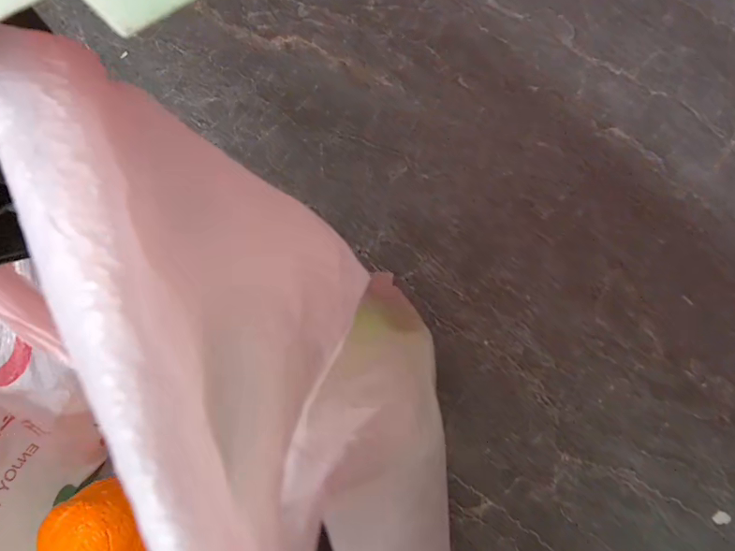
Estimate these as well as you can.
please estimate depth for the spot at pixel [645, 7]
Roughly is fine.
425 mm.
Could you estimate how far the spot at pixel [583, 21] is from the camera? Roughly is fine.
423 mm.
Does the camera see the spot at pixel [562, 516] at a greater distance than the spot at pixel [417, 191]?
Nope.
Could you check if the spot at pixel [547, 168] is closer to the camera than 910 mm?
Yep.
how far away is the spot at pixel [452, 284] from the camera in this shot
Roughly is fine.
366 mm.
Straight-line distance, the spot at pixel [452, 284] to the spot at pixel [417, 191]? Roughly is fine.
58 mm.
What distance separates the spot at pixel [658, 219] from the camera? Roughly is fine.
378 mm.
